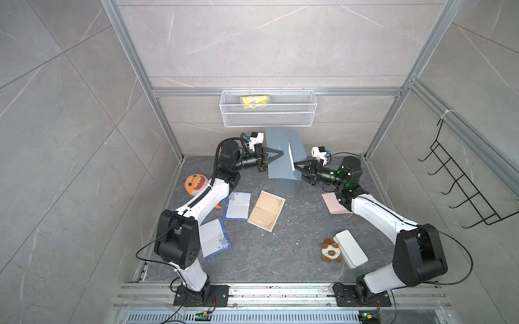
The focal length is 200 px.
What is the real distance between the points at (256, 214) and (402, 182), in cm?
75.2
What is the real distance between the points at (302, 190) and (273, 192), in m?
0.154
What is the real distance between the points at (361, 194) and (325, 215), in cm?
37.9
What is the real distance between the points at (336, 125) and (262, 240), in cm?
73.8
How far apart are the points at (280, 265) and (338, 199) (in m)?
0.391
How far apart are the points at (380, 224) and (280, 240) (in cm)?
46.9
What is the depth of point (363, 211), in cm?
58.2
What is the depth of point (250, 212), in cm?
97.8
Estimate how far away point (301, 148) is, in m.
0.775
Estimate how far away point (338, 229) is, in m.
0.942
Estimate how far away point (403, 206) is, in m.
0.969
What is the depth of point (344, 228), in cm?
93.4
